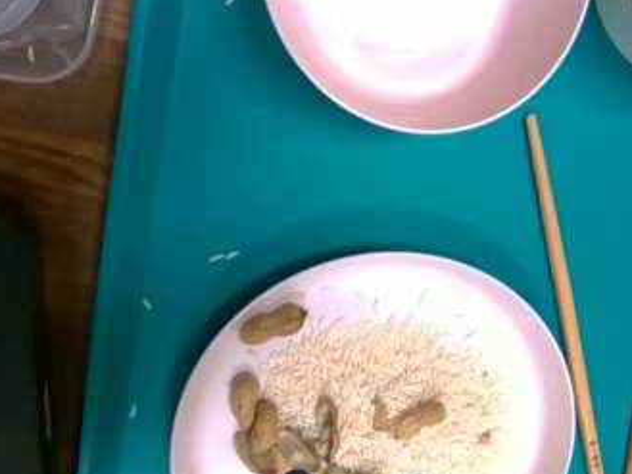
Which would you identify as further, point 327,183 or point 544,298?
point 544,298

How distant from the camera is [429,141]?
274mm

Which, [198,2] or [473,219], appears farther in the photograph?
[473,219]

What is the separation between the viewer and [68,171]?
0.261m

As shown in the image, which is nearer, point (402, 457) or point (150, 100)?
point (150, 100)

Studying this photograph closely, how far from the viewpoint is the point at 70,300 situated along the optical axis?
26.9cm

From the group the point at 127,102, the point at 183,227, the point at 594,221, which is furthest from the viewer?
the point at 594,221

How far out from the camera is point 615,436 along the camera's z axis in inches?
12.24

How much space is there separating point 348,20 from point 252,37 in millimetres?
39

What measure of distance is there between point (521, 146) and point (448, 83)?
0.050 m

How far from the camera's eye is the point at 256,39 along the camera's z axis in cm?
25.9

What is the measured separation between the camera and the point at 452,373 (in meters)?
0.285

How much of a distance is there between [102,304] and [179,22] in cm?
11.6

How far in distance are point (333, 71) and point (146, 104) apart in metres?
0.073

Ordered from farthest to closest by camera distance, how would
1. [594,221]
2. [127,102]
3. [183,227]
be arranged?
[594,221], [183,227], [127,102]

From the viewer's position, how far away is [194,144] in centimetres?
26.3

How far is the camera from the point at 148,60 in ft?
0.811

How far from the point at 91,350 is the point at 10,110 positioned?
0.326 feet

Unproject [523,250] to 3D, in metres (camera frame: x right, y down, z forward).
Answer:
(0.098, 0.006, 0.287)

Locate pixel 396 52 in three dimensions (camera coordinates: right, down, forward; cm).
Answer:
(3.3, -7.5, 25.9)

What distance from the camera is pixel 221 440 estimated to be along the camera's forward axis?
0.277 meters

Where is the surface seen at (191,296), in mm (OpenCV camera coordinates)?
(-53, 26, 273)

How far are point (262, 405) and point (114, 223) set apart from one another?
10.0 centimetres
